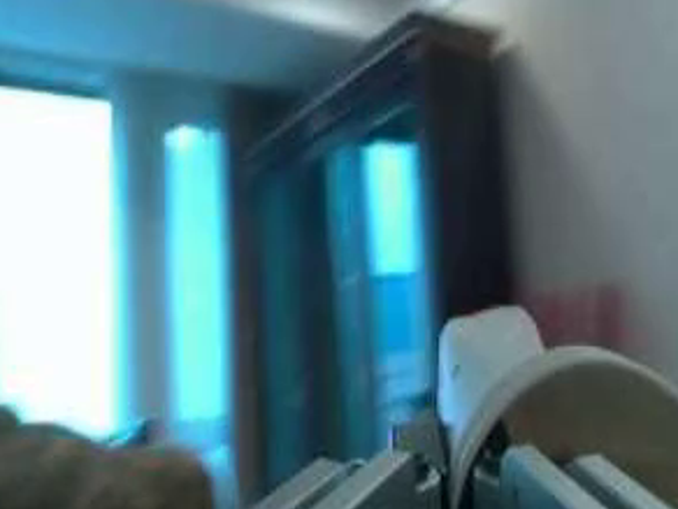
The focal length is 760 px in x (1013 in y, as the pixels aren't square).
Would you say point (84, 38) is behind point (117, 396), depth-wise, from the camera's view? no
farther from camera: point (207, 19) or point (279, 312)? point (279, 312)
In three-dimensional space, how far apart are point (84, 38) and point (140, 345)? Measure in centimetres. approx. 127 cm
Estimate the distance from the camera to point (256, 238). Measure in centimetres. approx. 422 cm
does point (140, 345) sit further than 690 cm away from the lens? no
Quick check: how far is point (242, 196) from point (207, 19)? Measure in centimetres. approx. 120 cm
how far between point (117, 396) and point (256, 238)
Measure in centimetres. approx. 94 cm
